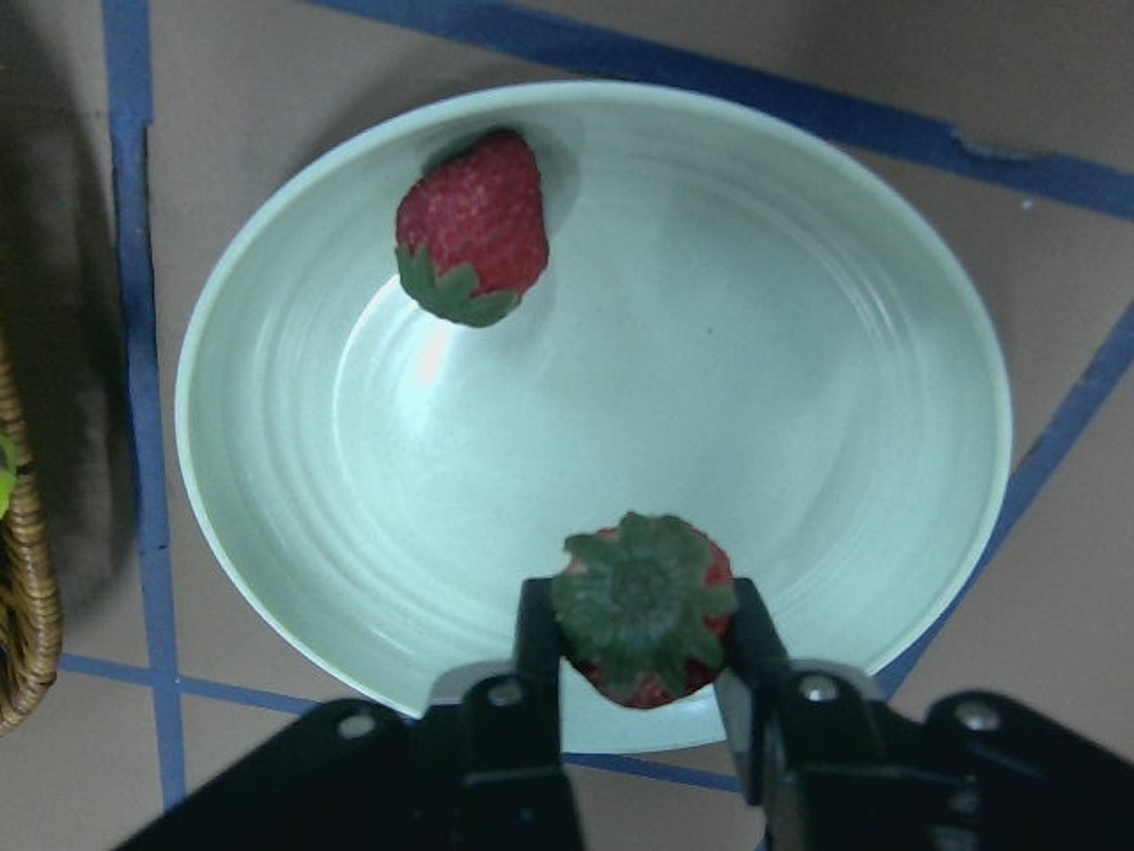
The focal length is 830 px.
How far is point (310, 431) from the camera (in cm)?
21.0
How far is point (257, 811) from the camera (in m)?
0.089
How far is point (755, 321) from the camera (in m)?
0.193
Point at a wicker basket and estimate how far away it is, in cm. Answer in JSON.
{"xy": [29, 593], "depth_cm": 21.1}
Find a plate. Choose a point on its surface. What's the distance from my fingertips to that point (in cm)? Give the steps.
Where the fingertips would meet: pixel (640, 624), depth ≈ 15.9 cm
Plate: pixel (750, 350), depth ≈ 19.7 cm
Ahead = object depth − fingertip depth = 19.7 − 15.9 = 3.8 cm
Right of the fingertips ≈ 2.9 cm
Down from the fingertips ≈ -5.6 cm
Distance = √(ahead² + right² + down²) = √(3.8² + 2.9² + (-5.6)²) = 7.4 cm
